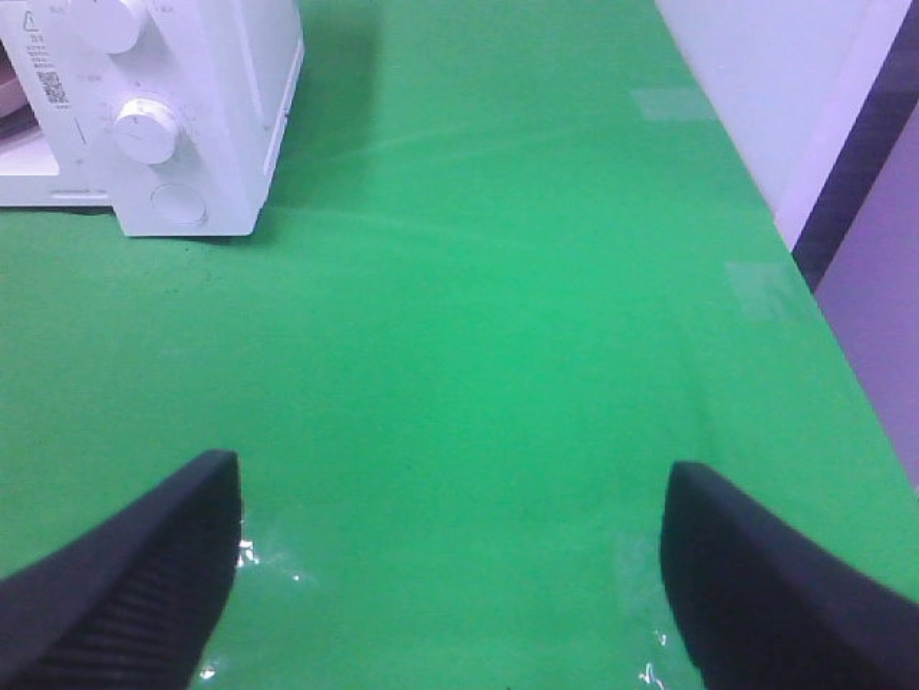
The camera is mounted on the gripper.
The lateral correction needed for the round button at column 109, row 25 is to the left.
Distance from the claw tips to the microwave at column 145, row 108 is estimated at 398 mm.
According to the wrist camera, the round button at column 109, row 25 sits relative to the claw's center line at 80 mm up.
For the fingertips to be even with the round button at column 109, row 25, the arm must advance 322 mm.
